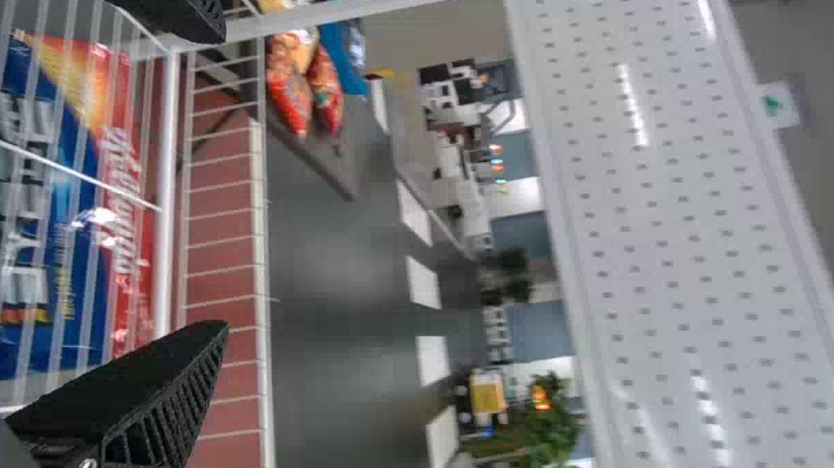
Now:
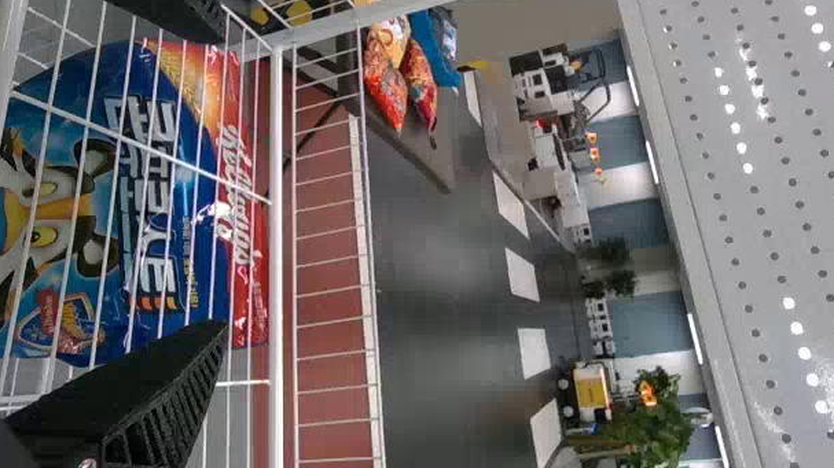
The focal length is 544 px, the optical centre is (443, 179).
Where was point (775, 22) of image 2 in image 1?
[643, 62]
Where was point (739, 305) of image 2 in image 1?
[604, 313]
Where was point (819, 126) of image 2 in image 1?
[675, 156]
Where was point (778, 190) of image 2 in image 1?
[640, 210]
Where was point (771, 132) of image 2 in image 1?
[636, 159]
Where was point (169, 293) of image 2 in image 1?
[39, 304]
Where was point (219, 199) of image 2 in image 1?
[99, 205]
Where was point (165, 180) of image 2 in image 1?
[38, 184]
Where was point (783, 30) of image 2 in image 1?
[649, 70]
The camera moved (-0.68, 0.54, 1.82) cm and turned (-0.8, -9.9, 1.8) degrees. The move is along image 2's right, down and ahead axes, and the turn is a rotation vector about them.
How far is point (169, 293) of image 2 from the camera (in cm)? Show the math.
Match in image 1: (39, 304)
Lens distortion: small
Without the rotation = (39, 304) rotated by (0.8, 9.9, -1.8) degrees = (174, 294)
Shift in x = 174 - 169 = 5 px, too small to triangulate
Depth ≈ 42.8 cm
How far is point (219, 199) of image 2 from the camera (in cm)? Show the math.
Match in image 1: (99, 205)
Lens distortion: small
Without the rotation = (99, 205) rotated by (0.8, 9.9, -1.8) degrees = (220, 204)
Shift in y = 204 - 199 = 5 px, too small to triangulate
Depth ≈ 46.9 cm
